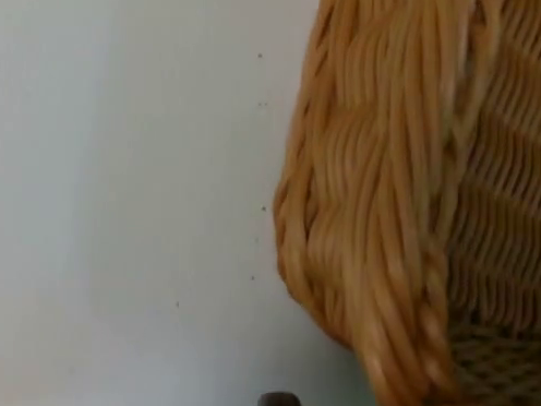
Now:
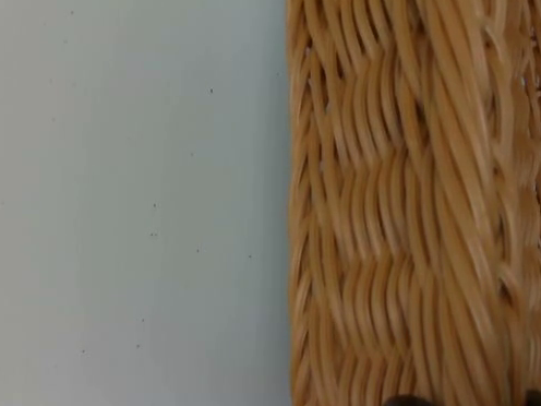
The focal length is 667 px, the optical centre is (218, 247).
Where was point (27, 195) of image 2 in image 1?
[58, 66]
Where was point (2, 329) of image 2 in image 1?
[55, 293]
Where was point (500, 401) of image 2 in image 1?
moved
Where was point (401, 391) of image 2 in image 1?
moved
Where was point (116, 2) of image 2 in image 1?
out of view
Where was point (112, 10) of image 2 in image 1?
out of view
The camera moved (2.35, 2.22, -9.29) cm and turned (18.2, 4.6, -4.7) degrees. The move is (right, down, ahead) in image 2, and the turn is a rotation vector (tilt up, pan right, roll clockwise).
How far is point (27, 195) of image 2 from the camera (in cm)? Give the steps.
Same point in image 1: (58, 66)
Lens distortion: small
Corrected for the turn = (58, 66) rotated by (-18.2, -4.6, 4.7) degrees = (14, 266)
Parallax in y = 266 − 195 = 71 px
Pixels from centre = 266 − 247 = 19 px
Depth = (focal length × move down − pixels from centre × move ahead) / parallax = (667 × 2.22 − 19 × (-9.29)) / 71 = (1480.74 − (-176.51)) / 71 = 1657.25 / 71 = 23.3 cm
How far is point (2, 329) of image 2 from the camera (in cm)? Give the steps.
Same point in image 1: (55, 293)
Lens distortion: small
Corrected for the turn = (55, 293) rotated by (-18.2, -4.6, 4.7) degrees = (-31, 504)
Parallax in y = 504 − 329 = 175 px
Pixels from centre = 504 − 247 = 257 px
Depth = (focal length × move down − pixels from centre × move ahead) / parallax = (667 × 2.22 − 257 × (-9.29)) / 175 = (1480.74 − (-2387.53)) / 175 = 3868.27 / 175 = 22.1 cm
